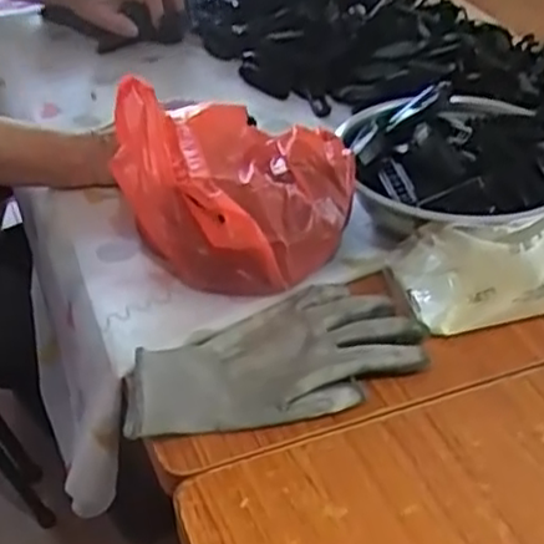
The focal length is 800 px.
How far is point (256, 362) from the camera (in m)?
0.549
